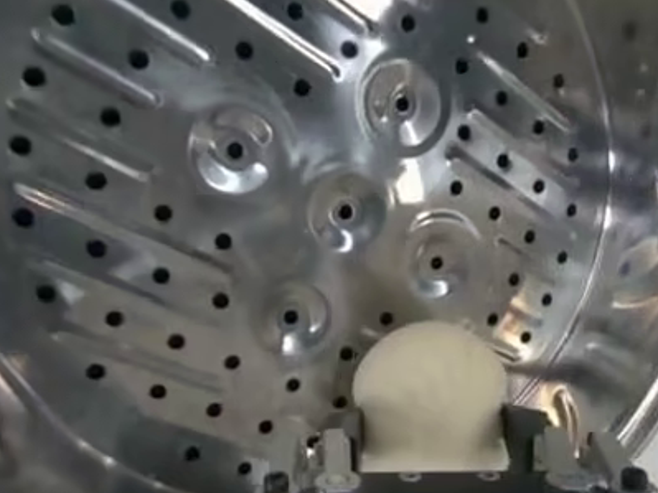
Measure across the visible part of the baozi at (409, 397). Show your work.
True size ~ 6.7 cm
Edge pixels: (354, 400), (507, 394)
Apparent size = sqrt((507 - 354)**2 + (400 - 394)**2) = 153 px
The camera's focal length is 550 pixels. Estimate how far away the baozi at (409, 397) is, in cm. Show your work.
Distance = focal length * true size / apparent size = 550 * 6.7 / 153 = 24.1 cm
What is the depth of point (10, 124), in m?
0.180
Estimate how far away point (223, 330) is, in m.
0.229
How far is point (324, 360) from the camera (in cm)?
25.1
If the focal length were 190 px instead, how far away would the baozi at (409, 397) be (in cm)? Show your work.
Distance = focal length * true size / apparent size = 190 * 6.7 / 153 = 8.3 cm
